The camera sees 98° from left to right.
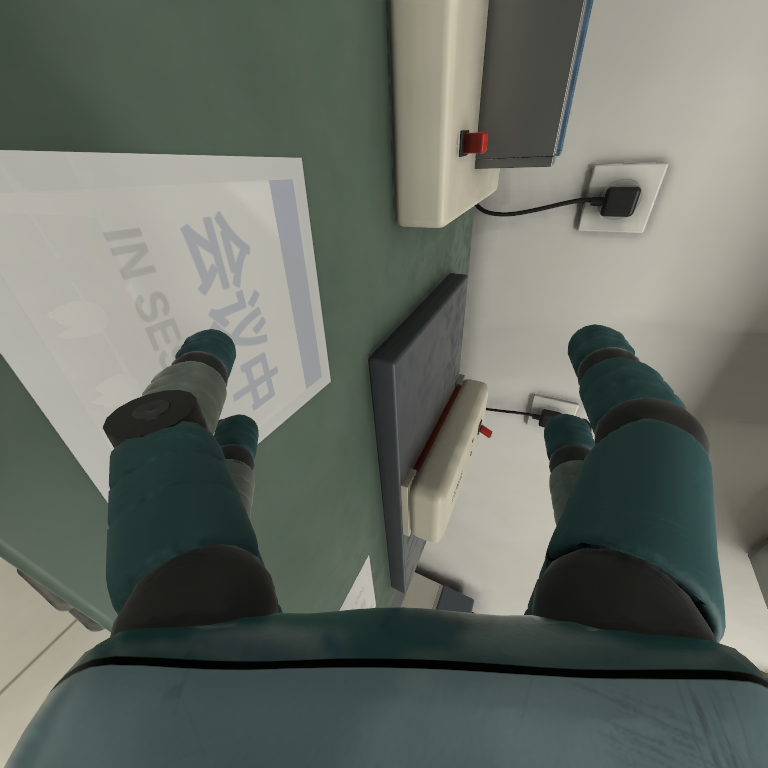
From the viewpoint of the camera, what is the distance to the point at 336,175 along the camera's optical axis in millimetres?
222

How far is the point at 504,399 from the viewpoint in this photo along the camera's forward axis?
2.426 ft

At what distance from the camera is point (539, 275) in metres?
0.570

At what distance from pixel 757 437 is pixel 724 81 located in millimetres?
525

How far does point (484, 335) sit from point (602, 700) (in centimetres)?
68.6

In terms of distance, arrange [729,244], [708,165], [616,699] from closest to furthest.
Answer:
[616,699] < [708,165] < [729,244]

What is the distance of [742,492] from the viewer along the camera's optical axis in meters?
0.620

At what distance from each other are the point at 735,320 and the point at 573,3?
0.482m

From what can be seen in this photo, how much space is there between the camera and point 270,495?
234 mm

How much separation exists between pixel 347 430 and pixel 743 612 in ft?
3.566

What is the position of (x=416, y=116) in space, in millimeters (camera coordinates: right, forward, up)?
(25, 254, 203)

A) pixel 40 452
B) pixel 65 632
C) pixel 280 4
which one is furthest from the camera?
pixel 65 632

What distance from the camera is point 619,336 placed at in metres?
0.104

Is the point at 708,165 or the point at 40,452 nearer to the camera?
the point at 40,452

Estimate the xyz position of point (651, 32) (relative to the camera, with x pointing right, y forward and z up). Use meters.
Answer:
(0.303, 0.380, 0.399)

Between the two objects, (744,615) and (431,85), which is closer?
(431,85)

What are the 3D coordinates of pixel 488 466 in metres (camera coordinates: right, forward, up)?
(0.273, 0.876, -0.216)

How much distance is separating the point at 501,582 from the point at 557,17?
4.435 feet

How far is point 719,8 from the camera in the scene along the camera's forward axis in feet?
1.154

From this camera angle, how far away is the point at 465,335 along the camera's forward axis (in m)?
0.695

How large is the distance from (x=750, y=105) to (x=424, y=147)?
418mm

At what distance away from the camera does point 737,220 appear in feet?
1.414

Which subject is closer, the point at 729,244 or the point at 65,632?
the point at 729,244
